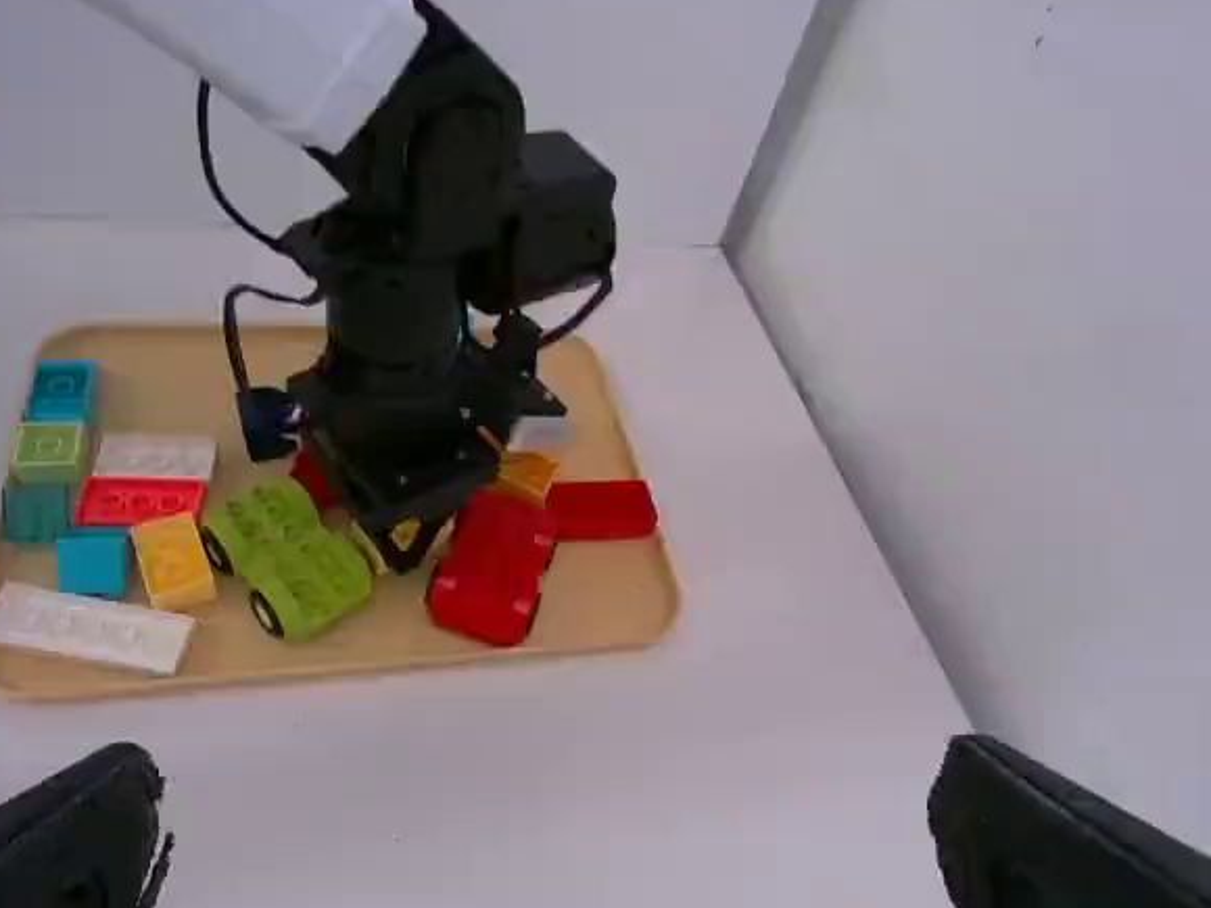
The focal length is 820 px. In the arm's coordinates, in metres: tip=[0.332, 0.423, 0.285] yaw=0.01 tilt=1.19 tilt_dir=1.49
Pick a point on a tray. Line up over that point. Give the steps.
Tray: pixel (610, 591)
Going straight down, the gripper lands: below the image
Error right in the image ≈ 0.103 m
Error up in the image ≈ 0.246 m
Image right, in the arm's axes = (cos(yaw), sin(yaw)) = (cos(0.01), sin(0.01)) = (1.000, 0.010)
Image up, in the arm's axes = (-sin(yaw), cos(yaw)) = (-0.010, 1.000)
Move = error right · image right + error up · image up = 0.103 · (1.000, 0.010) + 0.246 · (-0.010, 1.000) = (0.101, 0.247) m
New position = tip + move = (0.332, 0.423) + (0.101, 0.247) = (0.433, 0.670) m
Length of the move = √(0.101² + 0.247²) = 0.267 m
Lined up before the move (within 0.02 m)? 0.267 ≥ 0.02, so no
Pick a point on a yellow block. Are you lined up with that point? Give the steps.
Yellow block: pixel (174, 564)
Going straight down, the gripper lands: below the image
Error right in the image ≈ -0.141 m
Error up in the image ≈ 0.219 m
Image right, in the arm's axes = (cos(yaw), sin(yaw)) = (cos(0.01), sin(0.01)) = (1.000, 0.010)
Image up, in the arm's axes = (-sin(yaw), cos(yaw)) = (-0.010, 1.000)
Move = error right · image right + error up · image up = -0.141 · (1.000, 0.010) + 0.219 · (-0.010, 1.000) = (-0.143, 0.218) m
New position = tip + move = (0.332, 0.423) + (-0.143, 0.218) = (0.189, 0.641) m
Length of the move = √((-0.143)² + 0.218²) = 0.261 m
Lined up (within 0.02 m)? 0.261 ≥ 0.02, so no
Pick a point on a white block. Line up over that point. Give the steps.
White block: pixel (30, 616)
Going straight down, the gripper lands: below the image
Error right in the image ≈ -0.202 m
Error up in the image ≈ 0.185 m
Image right, in the arm's axes = (cos(yaw), sin(yaw)) = (cos(0.01), sin(0.01)) = (1.000, 0.010)
Image up, in the arm's axes = (-sin(yaw), cos(yaw)) = (-0.010, 1.000)
Move = error right · image right + error up · image up = -0.202 · (1.000, 0.010) + 0.185 · (-0.010, 1.000) = (-0.204, 0.183) m
New position = tip + move = (0.332, 0.423) + (-0.204, 0.183) = (0.128, 0.606) m
Length of the move = √((-0.204)² + 0.183²) = 0.274 m
Lined up before the move (within 0.02 m)? 0.274 ≥ 0.02, so no
